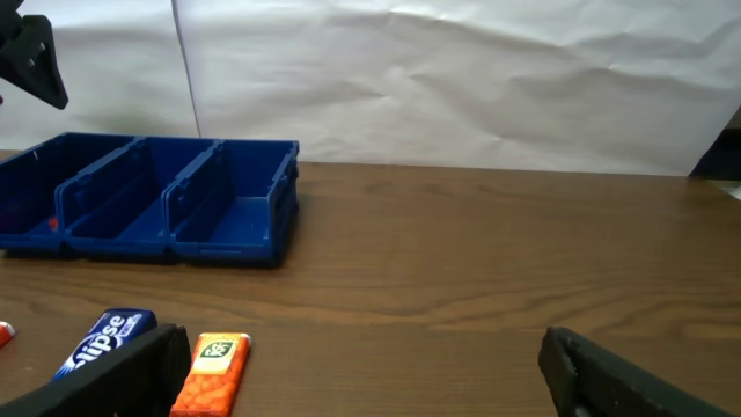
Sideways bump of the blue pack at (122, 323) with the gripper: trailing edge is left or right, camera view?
Right.
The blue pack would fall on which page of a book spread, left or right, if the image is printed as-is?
Left.
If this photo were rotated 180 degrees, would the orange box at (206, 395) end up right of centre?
Yes.
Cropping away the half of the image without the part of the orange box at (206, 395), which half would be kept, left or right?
Left.
